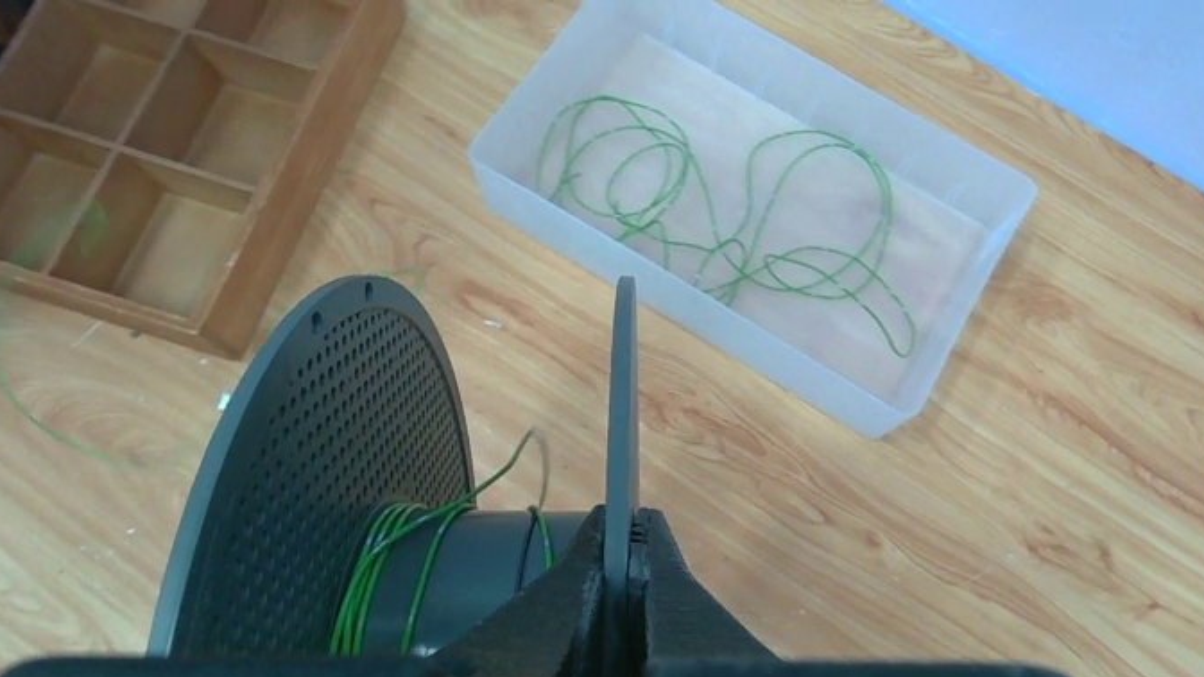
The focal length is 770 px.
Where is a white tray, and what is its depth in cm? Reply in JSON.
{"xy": [713, 85], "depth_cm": 51.5}
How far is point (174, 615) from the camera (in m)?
0.108
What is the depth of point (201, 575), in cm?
11.4
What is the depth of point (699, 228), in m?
0.487
